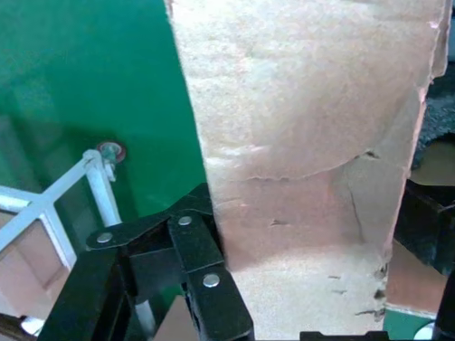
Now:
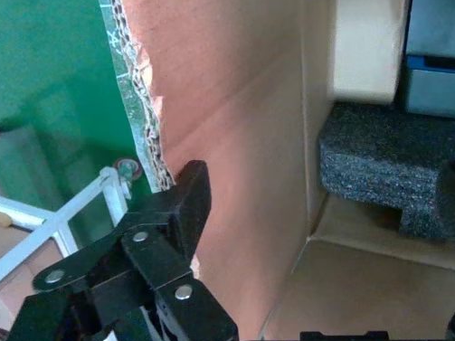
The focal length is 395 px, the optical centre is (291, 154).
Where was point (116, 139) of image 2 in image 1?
[95, 125]
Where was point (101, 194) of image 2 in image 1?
[85, 176]
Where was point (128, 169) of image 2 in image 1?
[111, 152]
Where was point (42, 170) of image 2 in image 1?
[20, 159]
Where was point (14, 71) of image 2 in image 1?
out of view
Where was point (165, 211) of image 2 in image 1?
on the gripper
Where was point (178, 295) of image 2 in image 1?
on the gripper
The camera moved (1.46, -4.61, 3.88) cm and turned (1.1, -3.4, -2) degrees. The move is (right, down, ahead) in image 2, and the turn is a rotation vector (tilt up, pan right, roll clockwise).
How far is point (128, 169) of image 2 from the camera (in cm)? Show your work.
Same point in image 1: (111, 152)
Lens distortion: small
Without the rotation = (111, 152) rotated by (-1.1, 3.4, 2) degrees = (139, 154)
Shift in y = 154 − 169 = -15 px
Pixels from centre = 154 − 154 = 0 px
Depth = (focal length × move down − pixels from centre × move ahead) / shift = (395 × (-4.61) − 0 × 3.88) / (-15) = (-1820.95 − 0) / (-15) = -1820.95 / (-15) = 121.4 cm
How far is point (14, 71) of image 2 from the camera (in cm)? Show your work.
Same point in image 1: out of view, so can't triangulate
Estimated depth ≈ 121.2 cm
